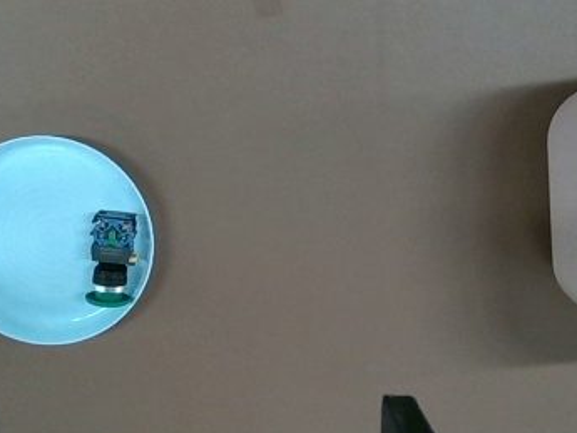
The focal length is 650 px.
Input: Need to know how much deeper point (469, 378) is than the green switch located at (112, 254).
Output: Compared with the green switch located at (112, 254), point (469, 378) is farther from the lens by 3 inches.
Input: Estimate the distance between the camera and point (507, 159).
Output: From where the picture was taken, point (507, 159) is about 23 inches away.
Input: Along the viewing direction, how far away is point (382, 45)?
Output: In camera coordinates, point (382, 45) has a depth of 21 inches.
